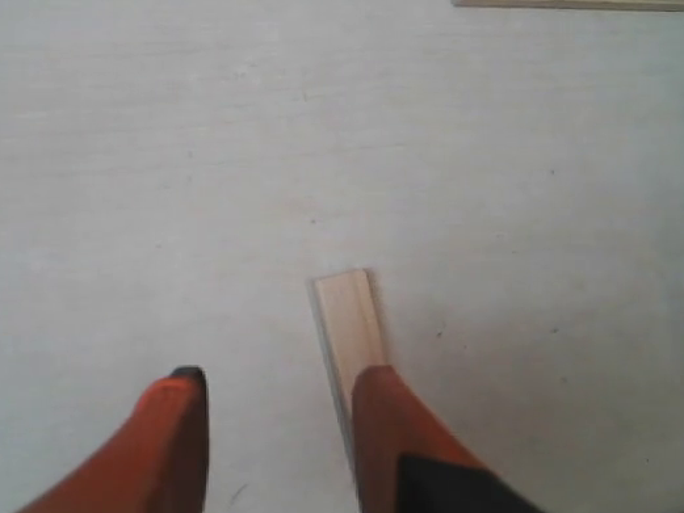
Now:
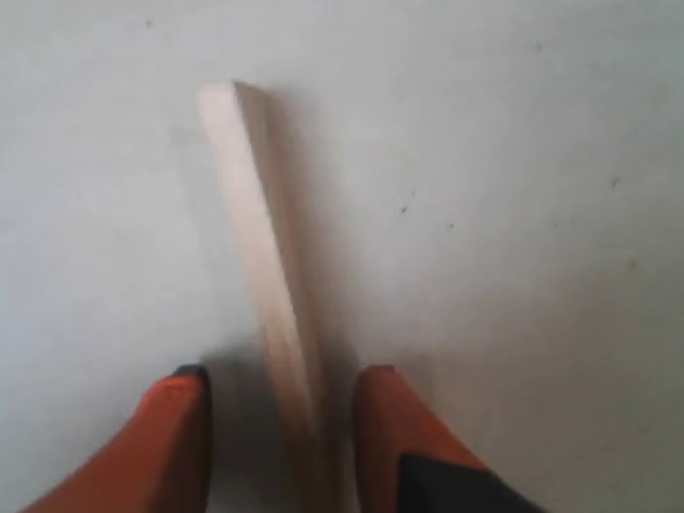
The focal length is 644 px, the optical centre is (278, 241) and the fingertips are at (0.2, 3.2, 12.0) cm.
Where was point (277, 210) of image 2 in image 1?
[372, 326]
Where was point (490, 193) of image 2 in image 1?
[485, 329]
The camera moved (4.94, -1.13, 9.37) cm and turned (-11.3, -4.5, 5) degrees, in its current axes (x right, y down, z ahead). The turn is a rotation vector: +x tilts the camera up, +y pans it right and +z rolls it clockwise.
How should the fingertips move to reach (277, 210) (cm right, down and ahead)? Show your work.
Match in image 1: (372, 326)
Lens distortion: small
Without the rotation = (372, 326) rotated by (11.3, 4.5, -5) degrees = (425, 188)
Disparity in x = 425 - 277 = 148 px
Pixels from centre = 425 - 278 = 147 px
Depth = (focal length * move right - pixels from centre * move ahead) / disparity = (644 * 4.94 - 147 * 9.37) / 148 = (3181.36 - 1377.39) / 148 = 1803.97 / 148 = 12.2 cm
Right of the camera = (x - centre x) * depth / focal length = (277 - 278) * 12.2 / 644 = 0.0 cm
Down from the camera = (y - centre y) * depth / focal length = (210 - 241) * 12.2 / 644 = -0.6 cm
Offset = (right, down, depth) - fingertips = (0.0, -0.6, 12.2) - (0.2, 3.2, 12.0) = (-0.2, -3.8, 0.2) cm
Is that point where the fingertips would close? no
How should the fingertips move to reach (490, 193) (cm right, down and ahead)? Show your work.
Match in image 1: (485, 329)
Lens distortion: small
Without the rotation = (485, 329) rotated by (11.3, 4.5, -5) degrees = (543, 181)
Disparity in x = 543 - 490 = 53 px
Pixels from centre = 543 - 278 = 265 px
Depth = (focal length * move right - pixels from centre * move ahead) / disparity = (644 * 4.94 - 265 * 9.37) / 53 = (3181.36 - 2483.05) / 53 = 698.31 / 53 = 13.2 cm
Right of the camera = (x - centre x) * depth / focal length = (490 - 278) * 13.2 / 644 = 4.3 cm
Down from the camera = (y - centre y) * depth / focal length = (193 - 241) * 13.2 / 644 = -1.0 cm
Offset = (right, down, depth) - fingertips = (4.3, -1.0, 13.2) - (0.2, 3.2, 12.0) = (4.1, -4.2, 1.2) cm
Is that point where the fingertips would close? no
